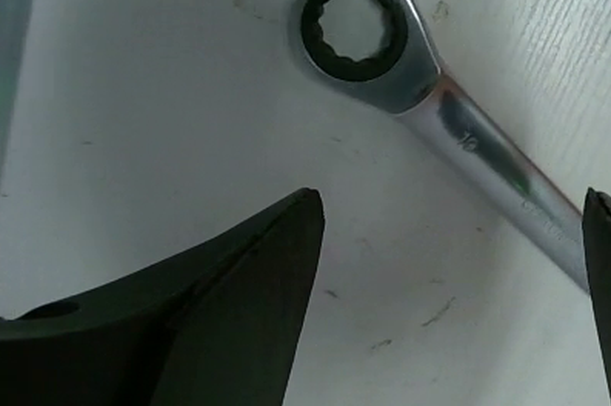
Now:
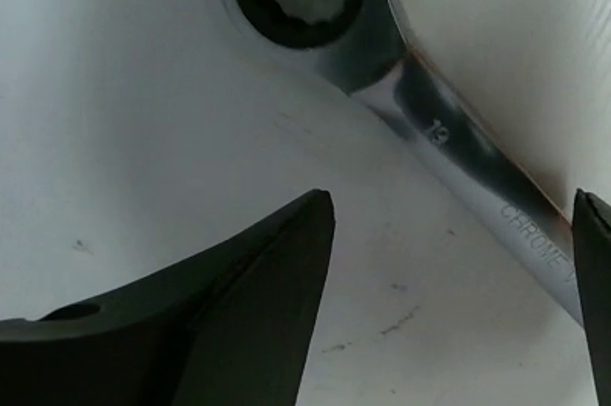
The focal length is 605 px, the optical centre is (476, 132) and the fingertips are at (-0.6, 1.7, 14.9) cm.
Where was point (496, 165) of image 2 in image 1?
[516, 168]
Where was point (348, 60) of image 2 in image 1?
[393, 89]
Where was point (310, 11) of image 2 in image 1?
[357, 51]
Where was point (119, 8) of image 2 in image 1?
[199, 60]
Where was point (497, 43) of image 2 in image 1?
[510, 67]
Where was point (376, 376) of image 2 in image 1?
[419, 366]
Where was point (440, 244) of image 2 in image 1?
[470, 240]
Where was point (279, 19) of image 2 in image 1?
[333, 59]
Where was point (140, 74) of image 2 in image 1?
[216, 113]
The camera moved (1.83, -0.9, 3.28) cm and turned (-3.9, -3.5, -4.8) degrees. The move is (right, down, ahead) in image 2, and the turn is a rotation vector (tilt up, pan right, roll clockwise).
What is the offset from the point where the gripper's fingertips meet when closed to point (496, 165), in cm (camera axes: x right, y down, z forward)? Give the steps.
Same point in image 1: (516, 168)
Lens distortion: small
Corrected for the turn = (516, 168) rotated by (3.9, 3.5, 4.8) degrees = (552, 132)
Disparity in x = 552 - 496 = 56 px
Pixels from centre = 552 - 476 = 76 px
Depth = (focal length · move right - pixels from centre · move ahead) / disparity = (605 · 1.83 - 76 · 3.28) / 56 = (1107.15 - 249.28) / 56 = 857.87 / 56 = 15.3 cm
Right of the camera = (x - centre x) · depth / focal length = (496 - 476) · 15.3 / 605 = 0.5 cm
Down from the camera = (y - centre y) · depth / focal length = (165 - 132) · 15.3 / 605 = 0.8 cm
Offset = (right, down, depth) - fingertips = (0.5, 0.8, 15.3) - (-0.6, 1.7, 14.9) = (1.1, -0.9, 0.4) cm
If I closed now, would that point be between the fingertips? maybe
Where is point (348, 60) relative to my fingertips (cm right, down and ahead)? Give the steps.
Same point in image 1: (393, 89)
Lens distortion: small
Corrected for the turn = (393, 89) rotated by (3.9, 3.5, 4.8) degrees = (435, 43)
Disparity in x = 435 - 348 = 87 px
Pixels from centre = 435 - 476 = -41 px
Depth = (focal length · move right - pixels from centre · move ahead) / disparity = (605 · 1.83 - (-41) · 3.28) / 87 = (1107.15 - (-134.48)) / 87 = 1241.63 / 87 = 14.3 cm
Right of the camera = (x - centre x) · depth / focal length = (348 - 476) · 14.3 / 605 = -3.0 cm
Down from the camera = (y - centre y) · depth / focal length = (60 - 132) · 14.3 / 605 = -1.7 cm
Offset = (right, down, depth) - fingertips = (-3.0, -1.7, 14.3) - (-0.6, 1.7, 14.9) = (-2.4, -3.4, -0.6) cm
If I closed now, would that point be between the fingertips? no
